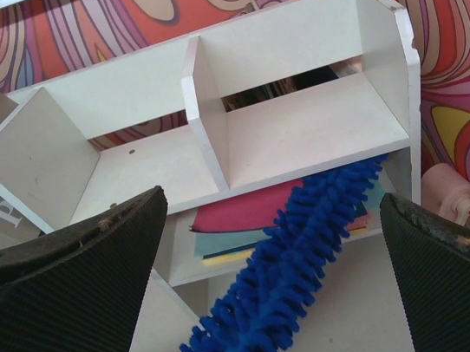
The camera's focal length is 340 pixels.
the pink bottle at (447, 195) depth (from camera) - 49.4 cm
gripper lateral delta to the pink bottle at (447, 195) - 24.8 cm to the right
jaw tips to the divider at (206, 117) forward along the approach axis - 14.6 cm
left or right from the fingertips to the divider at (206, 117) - left
